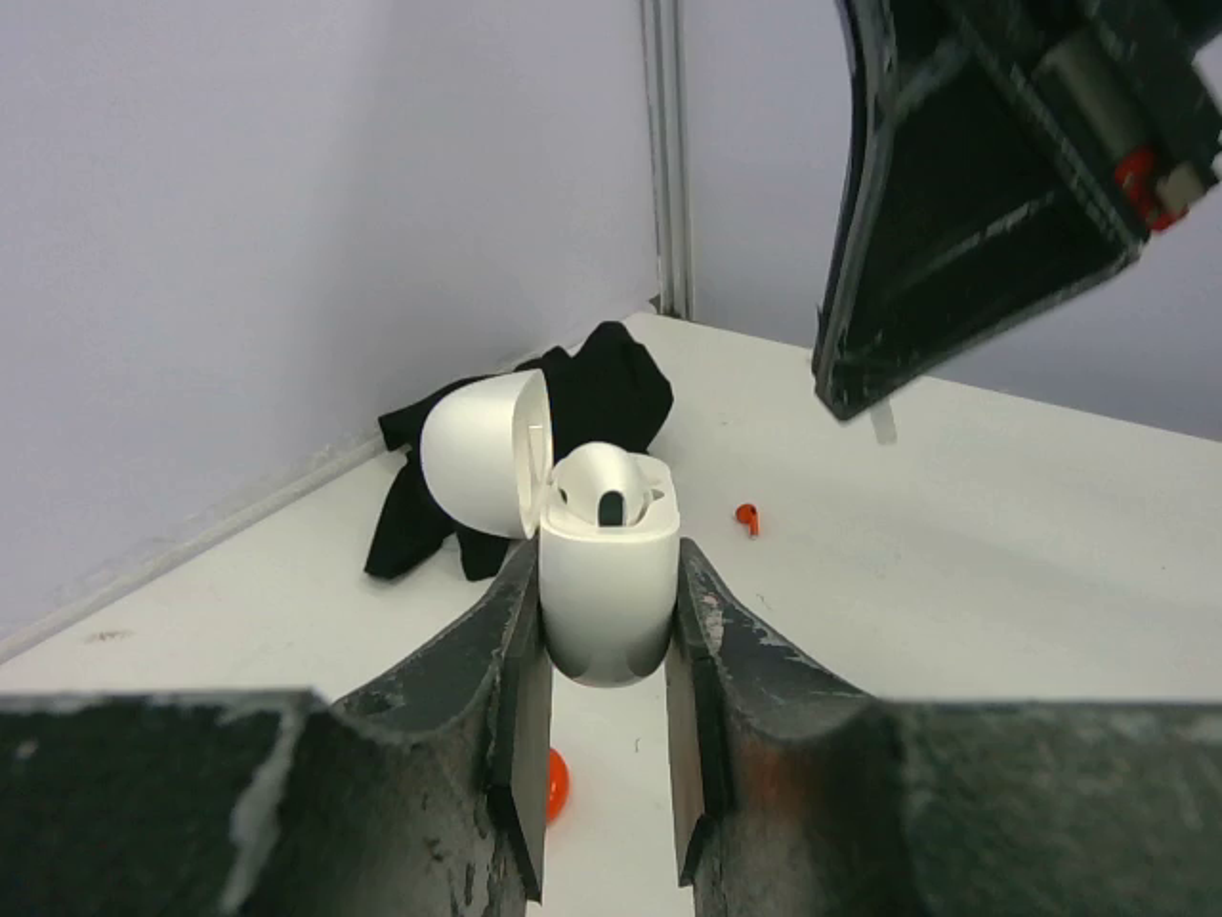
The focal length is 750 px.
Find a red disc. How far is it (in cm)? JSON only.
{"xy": [562, 778], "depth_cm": 38.0}
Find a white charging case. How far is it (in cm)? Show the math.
Position in the image: (608, 581)
Endpoints: (478, 383), (668, 644)
Size in pixels = √((668 - 478)² + (644 - 383)²) = 323 px
Real size ≈ 4.6 cm
Depth = focal length × real size / size in pixels = 750 × 4.6 / 323 = 10.7 cm
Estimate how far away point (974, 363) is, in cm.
77.6
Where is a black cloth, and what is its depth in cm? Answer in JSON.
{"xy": [608, 392], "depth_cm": 56.4}
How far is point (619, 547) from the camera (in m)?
0.10
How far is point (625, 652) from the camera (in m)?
0.10
